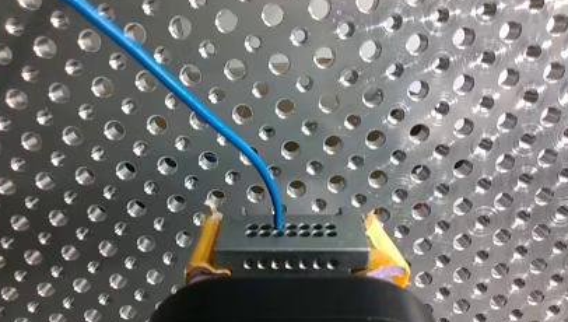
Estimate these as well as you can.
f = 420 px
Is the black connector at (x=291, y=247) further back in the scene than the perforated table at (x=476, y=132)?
No
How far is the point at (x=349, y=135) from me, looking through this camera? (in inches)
7.8 inches, roughly.
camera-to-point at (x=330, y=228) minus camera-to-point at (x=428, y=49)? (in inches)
Approximately -2.6 inches.
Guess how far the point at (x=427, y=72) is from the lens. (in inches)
7.5 inches or so.
